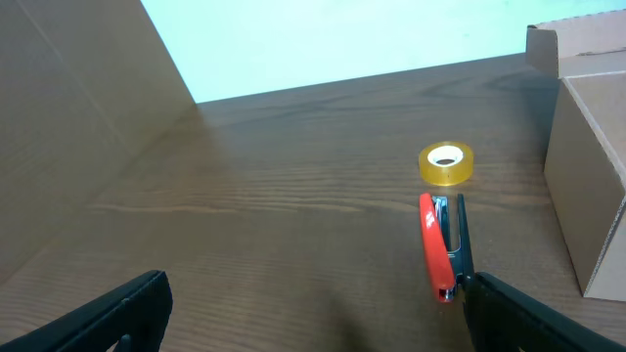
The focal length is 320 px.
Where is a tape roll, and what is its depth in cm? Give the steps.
Position in the image: (446, 157)
Edge pixels: (419, 163), (472, 163)
Size in pixels = 472 - 419 = 53 px
Real size ≈ 5.3 cm
Distance from the camera = focal length · real size / size in pixels = 320 · 5.3 / 53 = 32.0 cm
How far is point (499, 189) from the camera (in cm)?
30.7
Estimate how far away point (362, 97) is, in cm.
54.1
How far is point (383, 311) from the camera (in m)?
0.24
